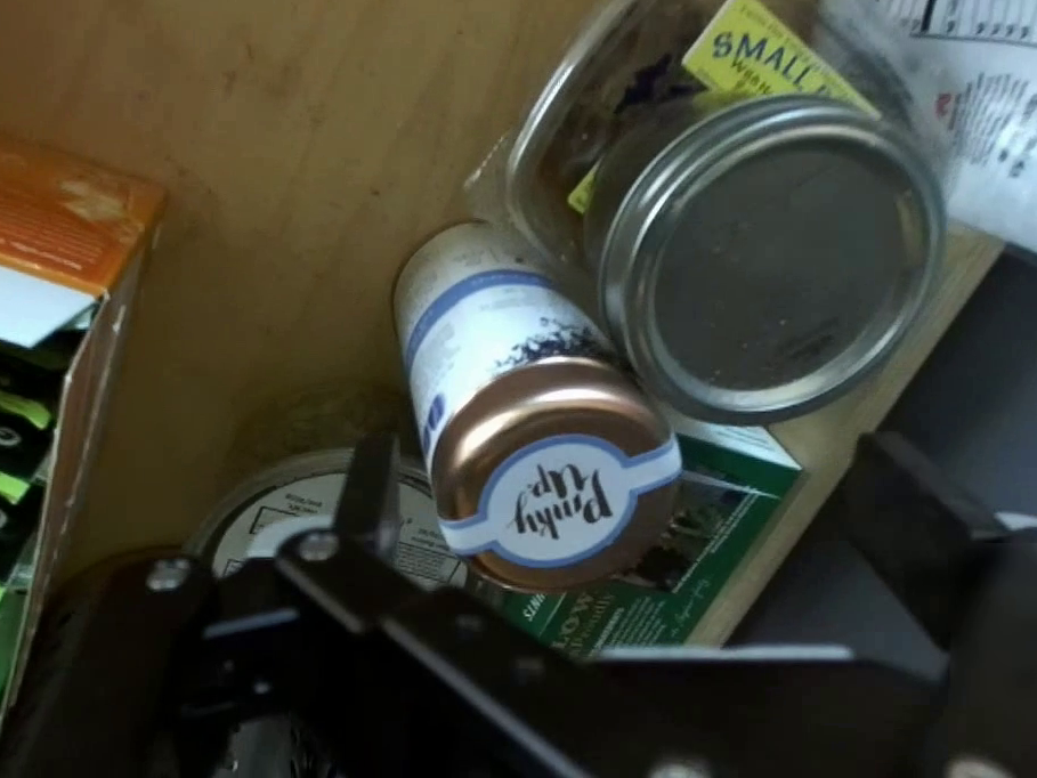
How wide must the gripper open to fit around the metal lid at [777, 215]? Answer: I'd put it at 8.9 cm.
Let's figure out how wide the labelled lid at [553, 462] is. Answer: Maybe 6.4 cm.
Check which of the green box and the metal lid at [777, 215] is farther from the camera. Answer: The green box lies farther out.
Of the labelled lid at [553, 462] and the yellow label at [752, 61], which has the smaller depth? Answer: Should be the labelled lid.
